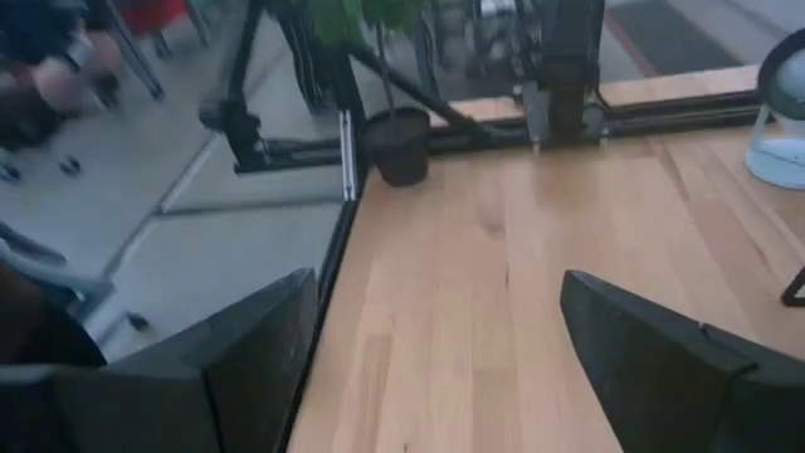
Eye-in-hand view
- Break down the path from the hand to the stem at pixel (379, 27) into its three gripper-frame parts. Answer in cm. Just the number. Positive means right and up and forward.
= [-3.9, 10.5, 43.1]
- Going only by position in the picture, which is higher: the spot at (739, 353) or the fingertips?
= the fingertips
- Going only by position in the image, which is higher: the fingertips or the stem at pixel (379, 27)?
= the stem at pixel (379, 27)
